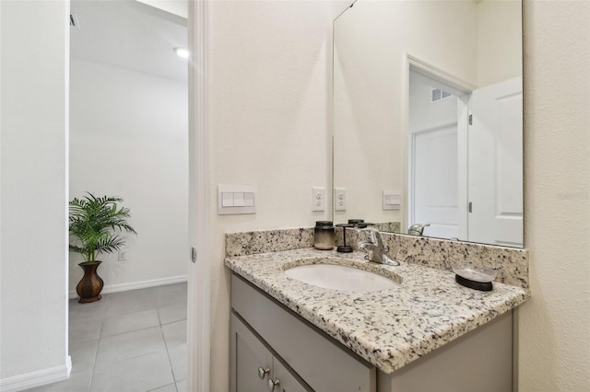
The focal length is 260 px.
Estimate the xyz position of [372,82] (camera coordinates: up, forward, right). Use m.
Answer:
(0.51, 1.15, 0.35)

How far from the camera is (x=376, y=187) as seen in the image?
3.75ft

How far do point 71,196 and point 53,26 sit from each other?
1.90 meters

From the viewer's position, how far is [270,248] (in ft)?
3.52

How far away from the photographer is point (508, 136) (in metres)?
0.71

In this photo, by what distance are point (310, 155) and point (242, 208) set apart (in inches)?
16.0

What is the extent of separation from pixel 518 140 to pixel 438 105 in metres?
0.30

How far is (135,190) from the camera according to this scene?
3070 mm

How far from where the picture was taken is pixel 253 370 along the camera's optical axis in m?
0.81

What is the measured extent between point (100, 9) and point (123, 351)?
2.62 m

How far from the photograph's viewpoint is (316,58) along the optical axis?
4.04 ft

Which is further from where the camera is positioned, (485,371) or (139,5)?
(139,5)

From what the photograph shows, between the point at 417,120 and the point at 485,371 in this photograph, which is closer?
the point at 485,371

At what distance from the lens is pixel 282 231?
1109 mm

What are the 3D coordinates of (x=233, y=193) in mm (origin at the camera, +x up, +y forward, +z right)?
(9, 1008, -240)

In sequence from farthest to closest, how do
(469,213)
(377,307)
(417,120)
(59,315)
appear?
1. (59,315)
2. (417,120)
3. (469,213)
4. (377,307)

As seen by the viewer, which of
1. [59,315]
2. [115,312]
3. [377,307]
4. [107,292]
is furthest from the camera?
[107,292]

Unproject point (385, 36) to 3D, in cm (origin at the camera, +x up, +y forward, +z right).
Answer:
(69, 110, 39)

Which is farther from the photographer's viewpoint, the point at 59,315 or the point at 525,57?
the point at 59,315

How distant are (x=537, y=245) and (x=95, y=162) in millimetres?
3609

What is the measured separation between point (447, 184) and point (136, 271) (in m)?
3.37

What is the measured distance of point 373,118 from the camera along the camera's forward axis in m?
1.15

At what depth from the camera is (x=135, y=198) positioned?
121 inches
